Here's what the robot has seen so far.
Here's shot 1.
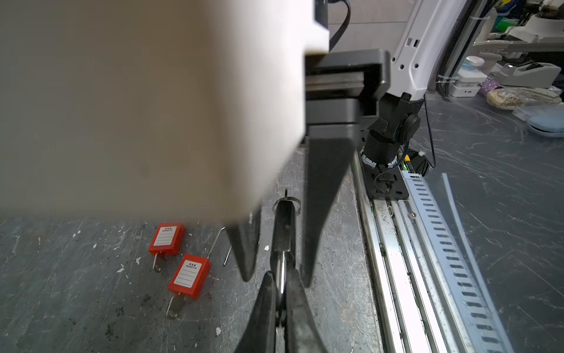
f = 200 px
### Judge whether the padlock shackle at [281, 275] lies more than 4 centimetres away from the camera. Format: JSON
{"result": true}

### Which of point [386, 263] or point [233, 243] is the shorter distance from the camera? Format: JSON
{"result": "point [233, 243]"}

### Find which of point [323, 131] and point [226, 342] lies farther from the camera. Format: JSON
{"result": "point [226, 342]"}

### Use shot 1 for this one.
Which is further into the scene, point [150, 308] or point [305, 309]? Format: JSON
{"result": "point [150, 308]"}

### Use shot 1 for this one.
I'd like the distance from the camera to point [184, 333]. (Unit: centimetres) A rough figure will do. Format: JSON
{"result_cm": 25}

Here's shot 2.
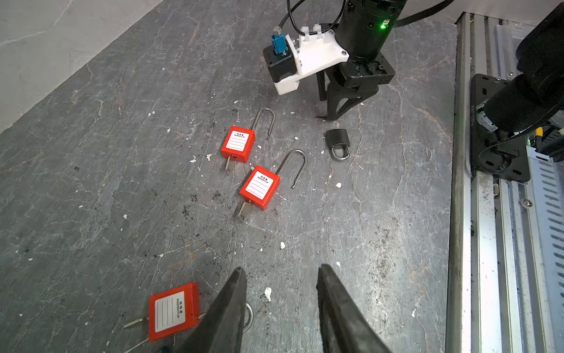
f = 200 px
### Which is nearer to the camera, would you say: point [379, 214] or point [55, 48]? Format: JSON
{"result": "point [379, 214]"}

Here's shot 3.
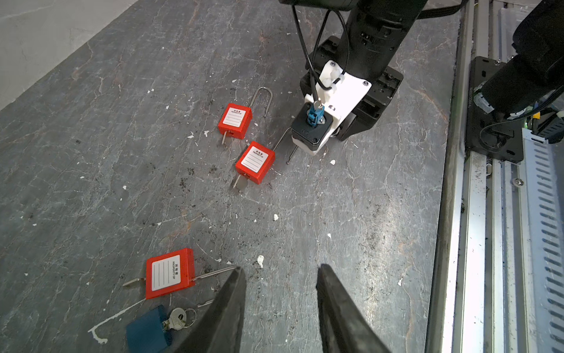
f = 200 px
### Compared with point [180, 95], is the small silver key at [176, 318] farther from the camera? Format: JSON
{"result": false}

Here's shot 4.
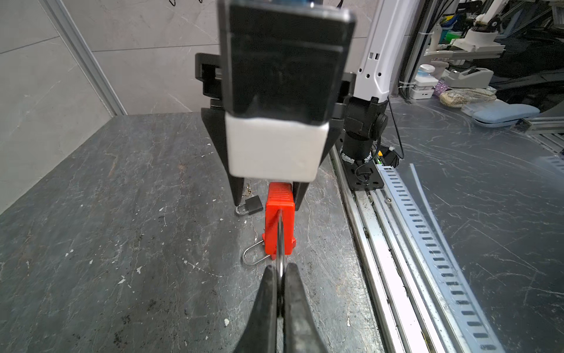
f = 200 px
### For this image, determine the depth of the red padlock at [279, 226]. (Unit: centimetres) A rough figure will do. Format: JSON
{"result_cm": 11}

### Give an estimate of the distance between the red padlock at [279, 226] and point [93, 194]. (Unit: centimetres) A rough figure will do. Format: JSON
{"result_cm": 53}

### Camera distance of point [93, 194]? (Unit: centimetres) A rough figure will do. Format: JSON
{"result_cm": 44}

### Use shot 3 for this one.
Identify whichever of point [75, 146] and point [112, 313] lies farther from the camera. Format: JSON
{"result": "point [75, 146]"}

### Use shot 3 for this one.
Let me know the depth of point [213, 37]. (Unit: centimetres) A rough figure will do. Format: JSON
{"result_cm": 41}

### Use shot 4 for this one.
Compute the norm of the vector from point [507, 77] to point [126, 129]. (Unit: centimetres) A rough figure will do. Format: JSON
{"result_cm": 168}

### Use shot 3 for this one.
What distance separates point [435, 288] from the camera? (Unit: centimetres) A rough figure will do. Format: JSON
{"result_cm": 23}

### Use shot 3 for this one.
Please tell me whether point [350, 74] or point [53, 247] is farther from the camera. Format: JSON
{"result": "point [53, 247]"}

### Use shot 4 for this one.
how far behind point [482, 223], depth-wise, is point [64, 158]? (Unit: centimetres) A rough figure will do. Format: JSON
{"result_cm": 20}

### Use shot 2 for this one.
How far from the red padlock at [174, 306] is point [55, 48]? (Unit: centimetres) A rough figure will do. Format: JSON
{"result_cm": 51}

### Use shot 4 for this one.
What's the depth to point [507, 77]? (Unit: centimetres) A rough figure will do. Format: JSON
{"result_cm": 98}

